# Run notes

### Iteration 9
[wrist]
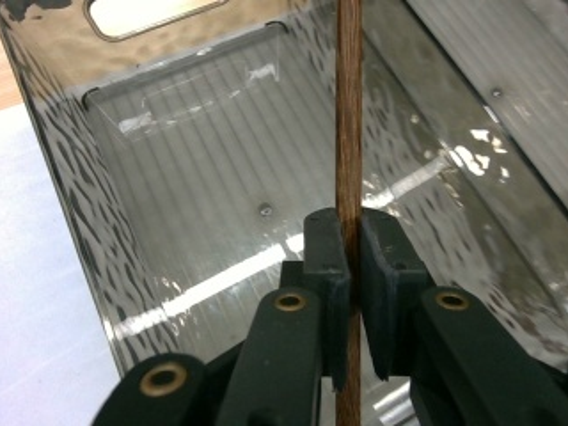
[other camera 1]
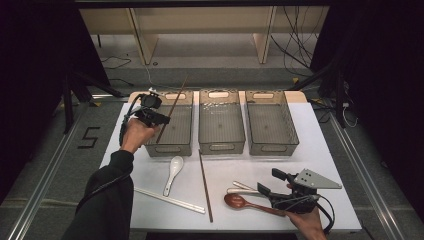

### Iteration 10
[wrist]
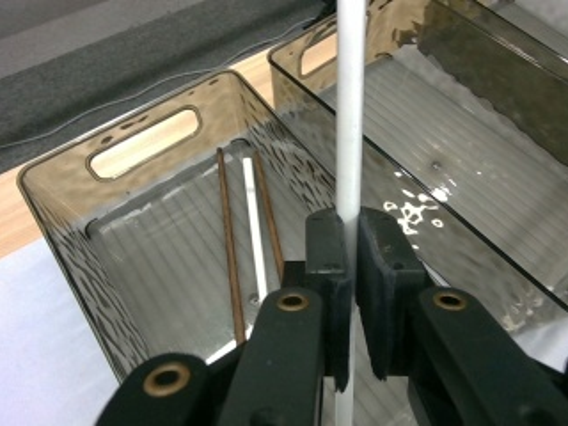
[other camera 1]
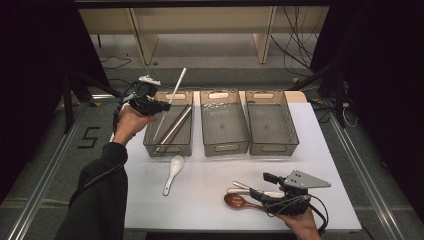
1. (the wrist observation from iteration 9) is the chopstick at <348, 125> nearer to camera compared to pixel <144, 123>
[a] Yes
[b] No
[a] Yes
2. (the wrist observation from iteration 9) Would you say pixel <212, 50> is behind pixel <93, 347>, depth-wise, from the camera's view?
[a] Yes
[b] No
[a] Yes
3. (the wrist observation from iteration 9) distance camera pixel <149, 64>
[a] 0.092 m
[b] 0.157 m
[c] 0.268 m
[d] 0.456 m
[c] 0.268 m
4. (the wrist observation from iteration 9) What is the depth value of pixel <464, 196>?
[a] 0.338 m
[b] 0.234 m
[b] 0.234 m
